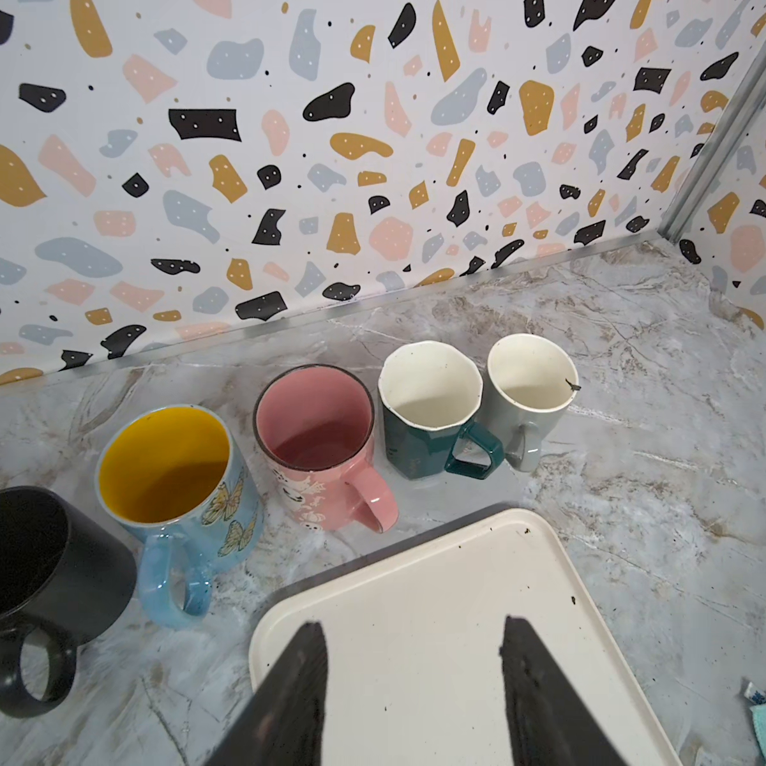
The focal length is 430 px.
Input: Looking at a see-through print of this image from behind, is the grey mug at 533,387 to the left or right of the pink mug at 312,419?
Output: left
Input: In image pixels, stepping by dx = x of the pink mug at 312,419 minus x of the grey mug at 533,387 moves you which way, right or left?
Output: left
